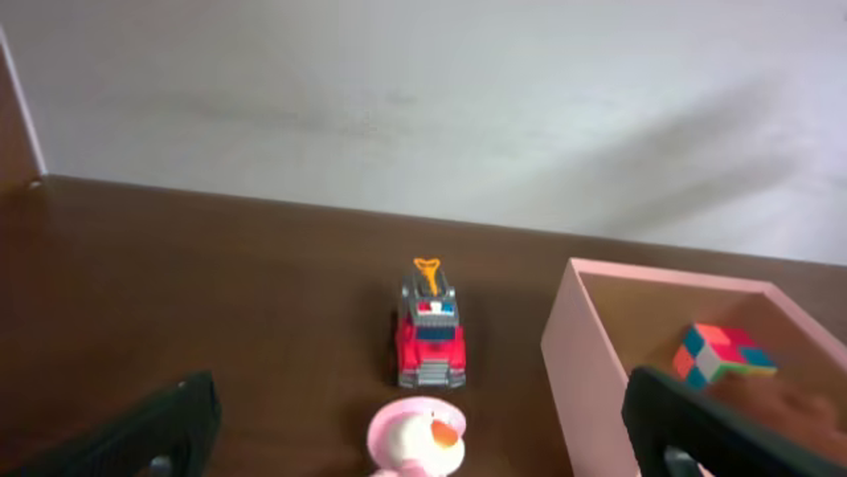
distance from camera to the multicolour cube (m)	0.369
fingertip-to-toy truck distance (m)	0.245
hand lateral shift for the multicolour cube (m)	right 0.256
